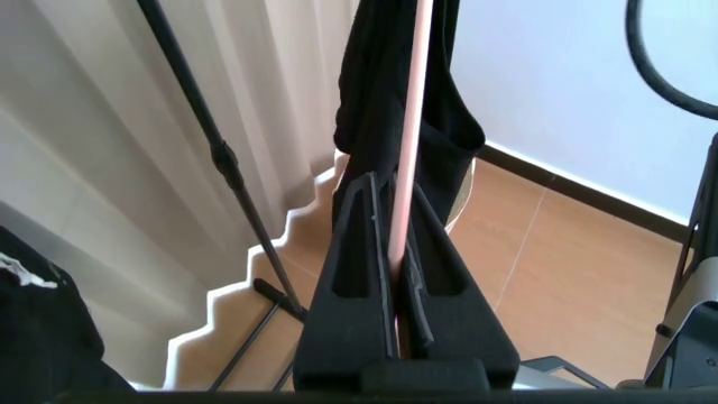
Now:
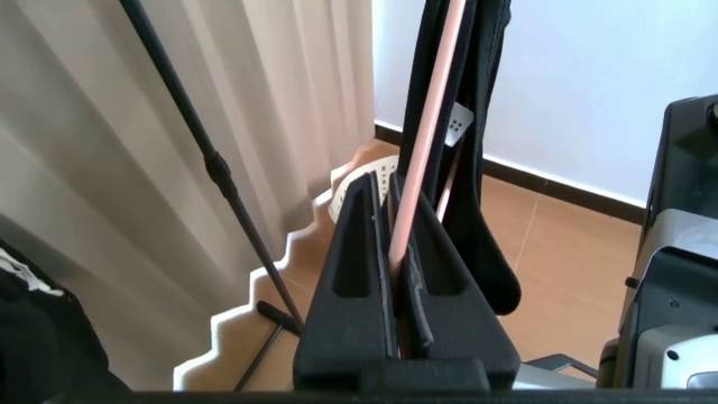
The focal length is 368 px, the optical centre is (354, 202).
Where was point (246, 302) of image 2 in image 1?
[243, 279]
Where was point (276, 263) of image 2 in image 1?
[274, 241]
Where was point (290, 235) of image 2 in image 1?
[289, 212]
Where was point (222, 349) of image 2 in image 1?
[217, 324]
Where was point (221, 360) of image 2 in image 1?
[216, 335]
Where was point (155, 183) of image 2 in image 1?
[155, 162]
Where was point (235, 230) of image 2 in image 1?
[235, 208]
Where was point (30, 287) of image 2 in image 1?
[22, 282]
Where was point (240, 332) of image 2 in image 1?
[236, 308]
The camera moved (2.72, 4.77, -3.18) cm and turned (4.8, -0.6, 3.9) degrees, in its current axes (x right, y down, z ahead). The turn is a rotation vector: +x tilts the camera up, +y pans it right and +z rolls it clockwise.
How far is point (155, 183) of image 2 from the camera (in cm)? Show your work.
In image 1: (155, 162)
Lens distortion: small
Without the rotation = (155, 162) rotated by (-4.8, 0.6, -3.9) degrees = (160, 206)
Shift in y = 206 - 183 = 23 px
Pixels from centre = 206 - 202 = 4 px
Depth = (focal length * move down - pixels from centre * move ahead) / shift = (368 * 4.77 - 4 * (-3.18)) / 23 = (1755.36 - (-12.72)) / 23 = 1768.08 / 23 = 76.9 cm
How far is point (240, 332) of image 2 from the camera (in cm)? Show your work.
In image 1: (236, 308)
Lens distortion: small
Without the rotation = (236, 308) rotated by (-4.8, 0.6, -3.9) degrees = (246, 350)
Shift in y = 350 - 332 = 18 px
Pixels from centre = 350 - 202 = 148 px
Depth = (focal length * move down - pixels from centre * move ahead) / shift = (368 * 4.77 - 148 * (-3.18)) / 18 = (1755.36 - (-470.64)) / 18 = 2226 / 18 = 123.7 cm
